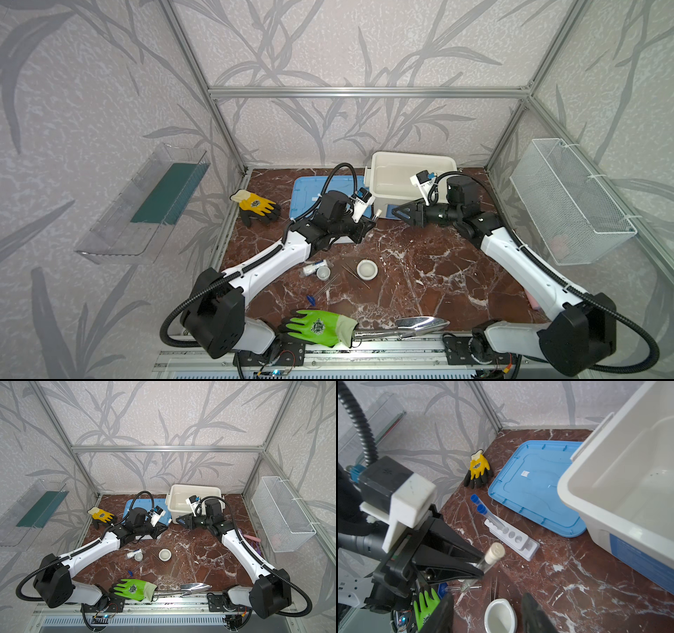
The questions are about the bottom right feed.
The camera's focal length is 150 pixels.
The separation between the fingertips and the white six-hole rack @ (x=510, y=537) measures 27.9 centimetres.
